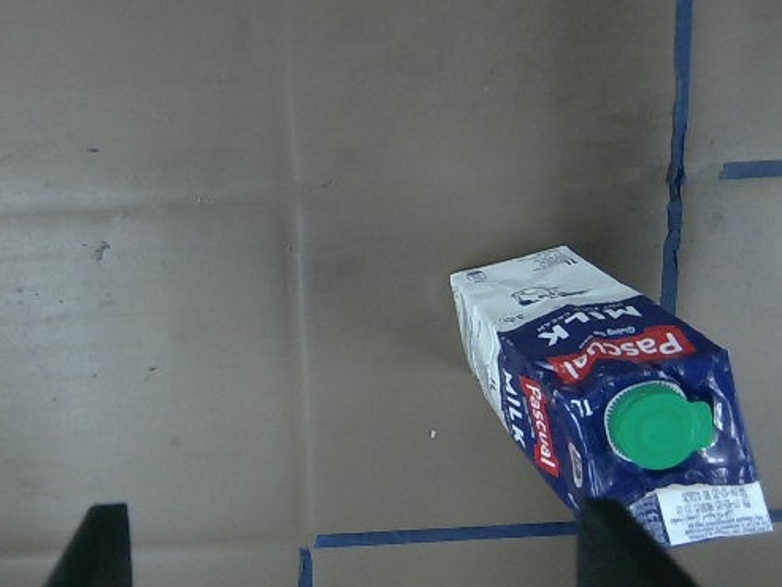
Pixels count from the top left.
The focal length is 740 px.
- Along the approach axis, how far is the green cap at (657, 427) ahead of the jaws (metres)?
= 0.115
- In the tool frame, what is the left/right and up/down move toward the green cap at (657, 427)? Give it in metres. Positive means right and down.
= (0.124, 0.021)
